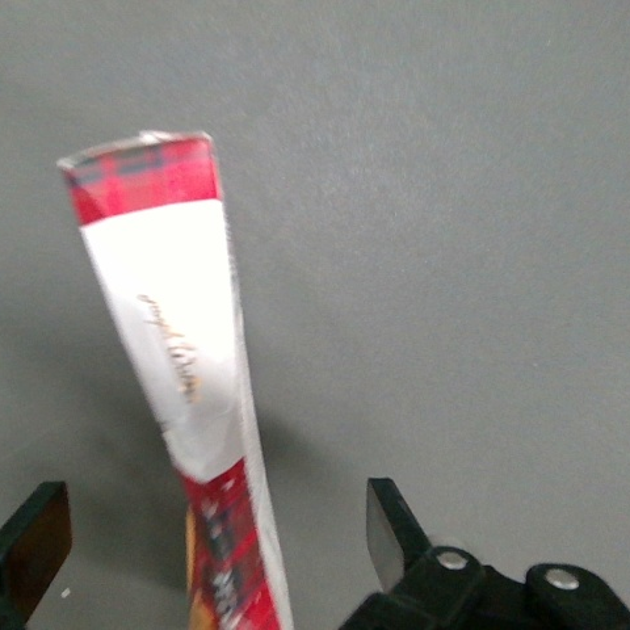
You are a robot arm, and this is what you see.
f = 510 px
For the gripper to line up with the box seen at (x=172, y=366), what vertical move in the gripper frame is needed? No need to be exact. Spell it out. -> up forty-four millimetres
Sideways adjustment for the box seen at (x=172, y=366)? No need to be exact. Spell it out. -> left nine millimetres
